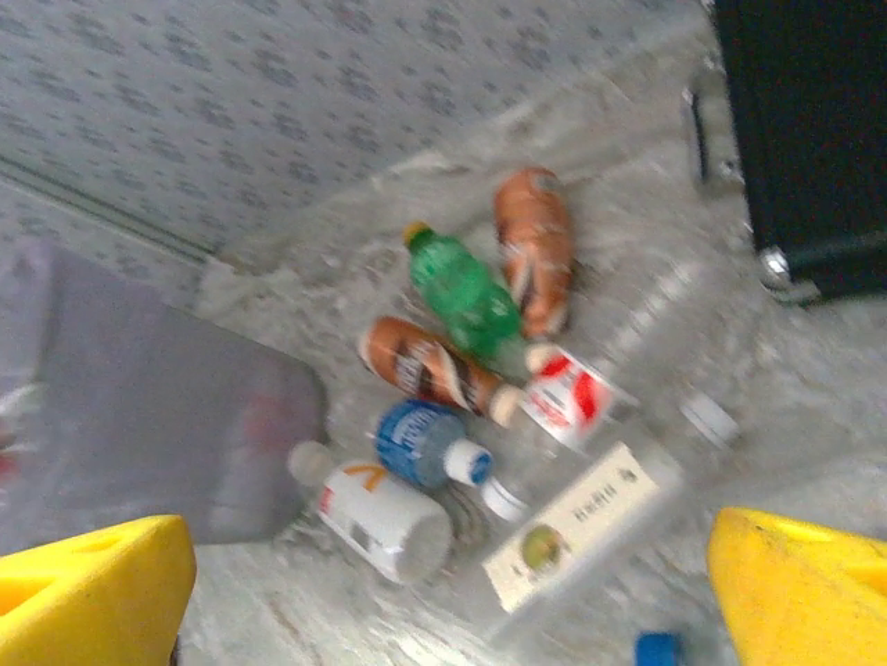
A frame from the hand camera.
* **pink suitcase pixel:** no pink suitcase in this image
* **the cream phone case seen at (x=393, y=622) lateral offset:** cream phone case not visible
